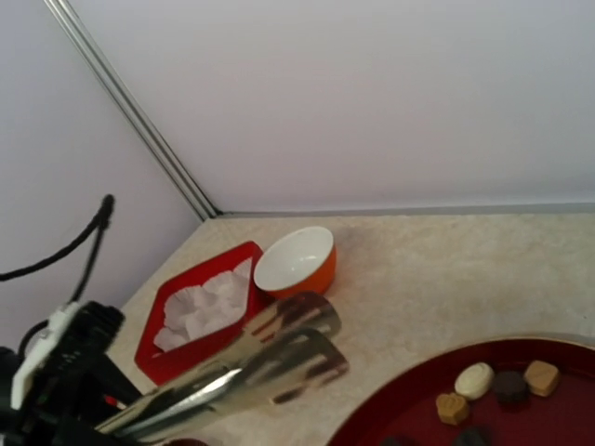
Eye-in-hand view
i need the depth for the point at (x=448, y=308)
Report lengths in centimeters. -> 47.7 centimeters.
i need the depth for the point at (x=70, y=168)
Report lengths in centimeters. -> 87.3 centimeters.
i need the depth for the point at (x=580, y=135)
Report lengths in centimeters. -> 45.7 centimeters.
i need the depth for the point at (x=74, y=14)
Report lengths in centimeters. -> 84.8 centimeters.
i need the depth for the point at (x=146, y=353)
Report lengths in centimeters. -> 62.4 centimeters.
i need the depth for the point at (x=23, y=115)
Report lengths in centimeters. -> 80.8 centimeters.
